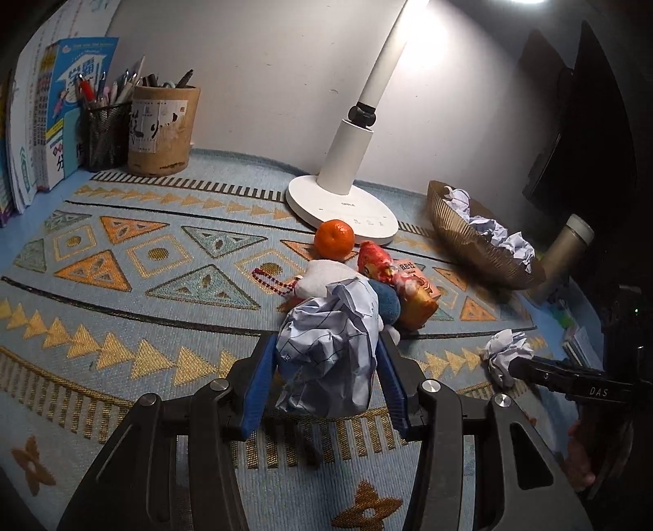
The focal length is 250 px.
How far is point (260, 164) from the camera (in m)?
0.367
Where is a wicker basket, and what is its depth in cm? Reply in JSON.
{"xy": [495, 264], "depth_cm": 27.5}
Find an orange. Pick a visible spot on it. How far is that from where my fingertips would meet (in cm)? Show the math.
Where the fingertips would meet: at (323, 338), depth ≈ 13.1 cm
Orange: at (334, 237), depth ≈ 23.0 cm
Ahead = object depth - fingertip depth = 23.0 - 13.1 = 9.9 cm
Right of the fingertips ≈ 1.0 cm
Down from the fingertips ≈ -6.8 cm
Total distance = √(ahead² + right² + down²) = √(9.9² + 1.0² + (-6.8)²) = 12.1 cm
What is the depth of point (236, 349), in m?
0.147
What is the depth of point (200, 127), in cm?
30.7
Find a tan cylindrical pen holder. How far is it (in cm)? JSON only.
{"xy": [162, 113], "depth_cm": 20.7}
